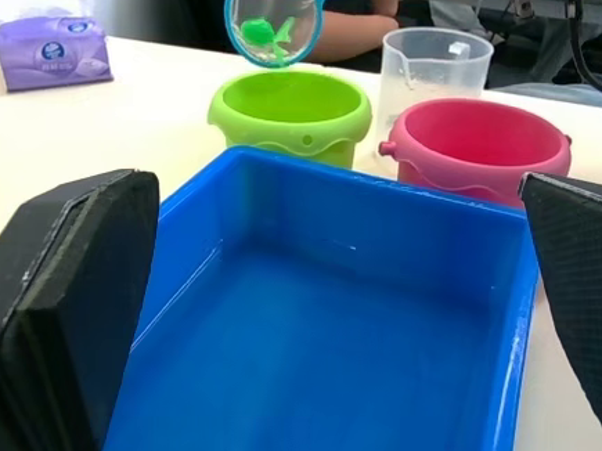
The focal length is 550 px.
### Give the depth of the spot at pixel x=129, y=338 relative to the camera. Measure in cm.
8.1 cm

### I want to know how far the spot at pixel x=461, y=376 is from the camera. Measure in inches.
10.3 in

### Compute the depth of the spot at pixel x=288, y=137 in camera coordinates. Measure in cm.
33.7 cm

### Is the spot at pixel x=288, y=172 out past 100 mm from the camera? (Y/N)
Y

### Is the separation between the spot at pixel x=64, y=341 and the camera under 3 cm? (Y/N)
N

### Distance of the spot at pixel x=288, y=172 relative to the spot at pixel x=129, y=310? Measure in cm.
24.9 cm

